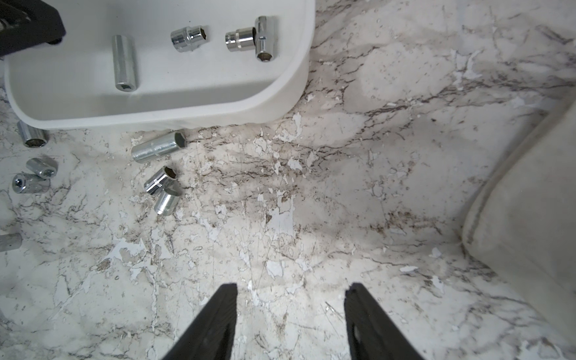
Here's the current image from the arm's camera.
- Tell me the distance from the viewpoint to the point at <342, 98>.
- 18.0 cm.
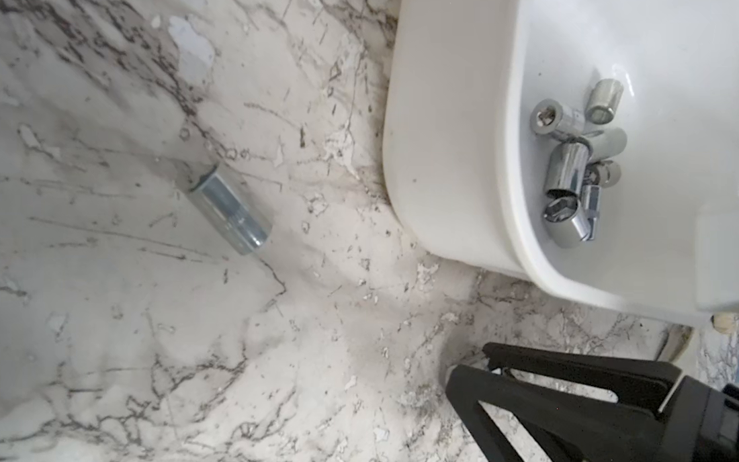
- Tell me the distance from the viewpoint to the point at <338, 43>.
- 17.1 cm.
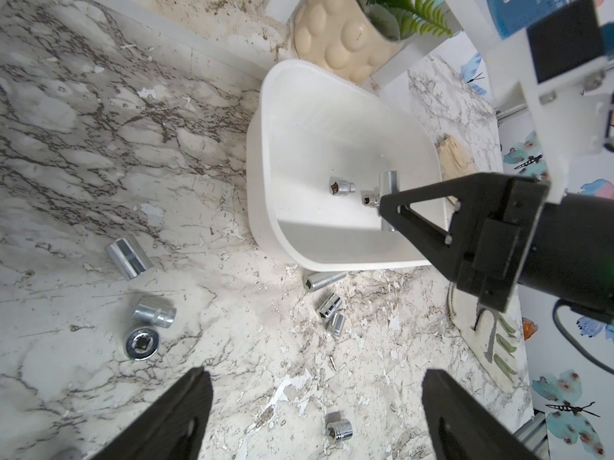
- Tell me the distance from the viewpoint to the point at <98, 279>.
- 17.4 cm.
